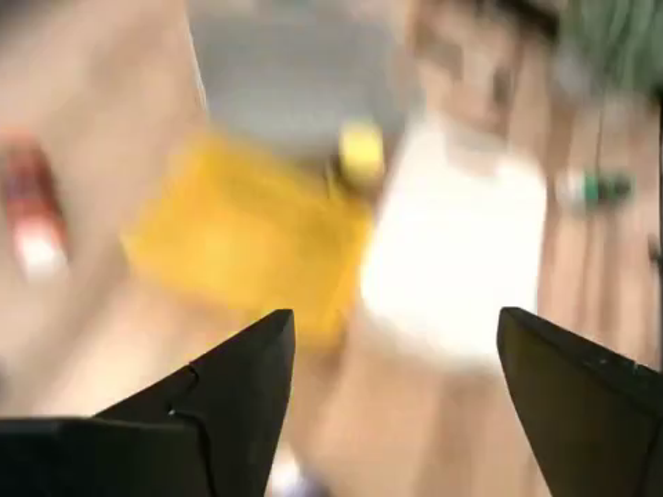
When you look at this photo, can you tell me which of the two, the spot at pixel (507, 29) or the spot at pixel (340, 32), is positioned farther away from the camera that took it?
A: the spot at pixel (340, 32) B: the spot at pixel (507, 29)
B
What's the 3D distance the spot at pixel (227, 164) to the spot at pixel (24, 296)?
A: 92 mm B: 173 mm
B
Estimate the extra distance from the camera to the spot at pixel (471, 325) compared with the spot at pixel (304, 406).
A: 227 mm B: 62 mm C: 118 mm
B
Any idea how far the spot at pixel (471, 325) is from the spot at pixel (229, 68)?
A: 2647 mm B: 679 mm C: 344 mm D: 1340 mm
C
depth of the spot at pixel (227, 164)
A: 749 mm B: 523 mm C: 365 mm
C
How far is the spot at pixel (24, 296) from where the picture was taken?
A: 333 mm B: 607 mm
A
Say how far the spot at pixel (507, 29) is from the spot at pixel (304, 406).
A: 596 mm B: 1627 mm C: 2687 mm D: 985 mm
A
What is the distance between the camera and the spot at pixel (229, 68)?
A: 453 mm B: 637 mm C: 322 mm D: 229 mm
A
